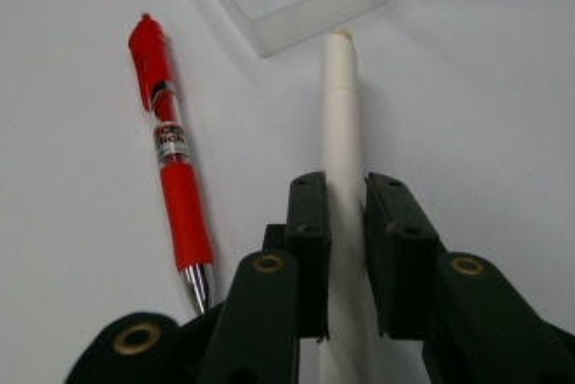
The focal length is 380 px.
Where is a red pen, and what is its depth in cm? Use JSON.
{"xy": [146, 44], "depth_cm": 16.6}
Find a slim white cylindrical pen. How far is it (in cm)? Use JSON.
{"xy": [346, 362], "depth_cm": 7.6}
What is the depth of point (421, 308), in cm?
7.0
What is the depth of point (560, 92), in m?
0.14
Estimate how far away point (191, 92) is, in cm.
16.3
